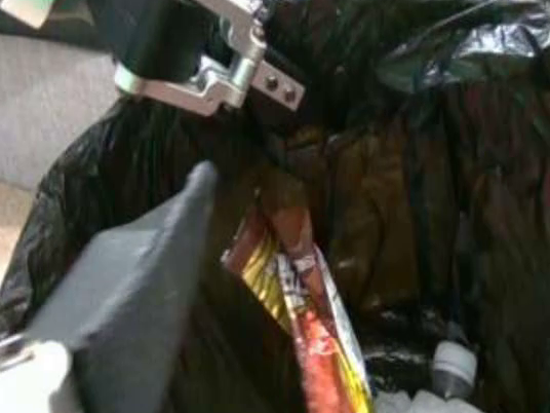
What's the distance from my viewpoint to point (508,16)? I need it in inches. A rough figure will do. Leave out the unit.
8
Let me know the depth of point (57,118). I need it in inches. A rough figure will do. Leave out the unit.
25
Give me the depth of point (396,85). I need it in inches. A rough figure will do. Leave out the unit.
9
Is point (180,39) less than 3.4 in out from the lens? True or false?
False
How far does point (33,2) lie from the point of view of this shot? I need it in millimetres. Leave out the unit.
171
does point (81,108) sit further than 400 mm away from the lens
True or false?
True
